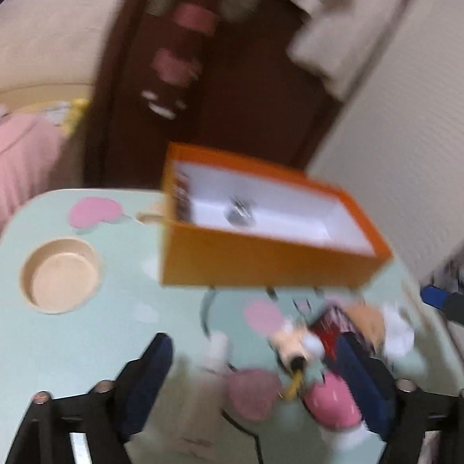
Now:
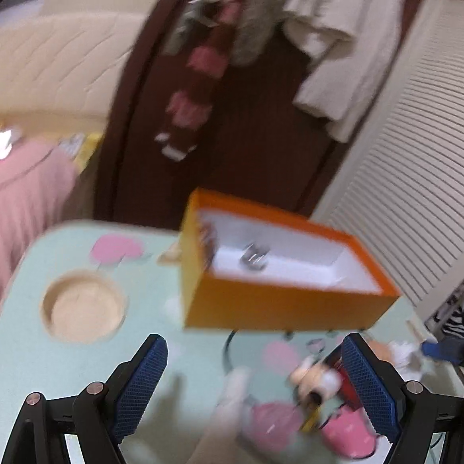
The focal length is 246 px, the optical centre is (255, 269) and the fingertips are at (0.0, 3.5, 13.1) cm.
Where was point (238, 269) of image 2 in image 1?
[221, 225]
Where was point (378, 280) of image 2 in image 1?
[372, 238]
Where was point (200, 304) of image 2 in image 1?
[179, 262]
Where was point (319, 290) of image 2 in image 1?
[307, 246]
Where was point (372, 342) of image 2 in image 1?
[363, 306]
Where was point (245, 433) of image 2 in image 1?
[226, 401]
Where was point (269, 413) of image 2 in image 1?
[250, 380]
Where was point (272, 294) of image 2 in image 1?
[256, 250]
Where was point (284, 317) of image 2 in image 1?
[269, 273]
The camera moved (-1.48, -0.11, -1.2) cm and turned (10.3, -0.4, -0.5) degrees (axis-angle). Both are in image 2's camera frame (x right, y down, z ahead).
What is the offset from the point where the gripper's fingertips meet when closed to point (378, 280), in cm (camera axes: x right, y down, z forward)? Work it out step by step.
Same point in image 1: (372, 238)
Lens distortion: too large to triangulate
Depth: about 29.6 cm
Right of the camera: about 16.3 cm
Down from the camera: about 1.4 cm
Offset = (right, down, depth) - fingertips = (16.3, 1.4, 29.6) - (0.0, 3.5, 13.1) = (16.3, -2.1, 16.5) cm
Is that point where the fingertips would close? no
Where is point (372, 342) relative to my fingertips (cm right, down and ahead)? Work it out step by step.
Same point in image 1: (363, 306)
Lens distortion: too large to triangulate
Depth: about 22.6 cm
Right of the camera: about 12.2 cm
Down from the camera: about 7.6 cm
Offset = (right, down, depth) - fingertips = (12.2, 7.6, 22.6) - (0.0, 3.5, 13.1) = (12.2, 4.1, 9.5) cm
Is that point where the fingertips would close? no
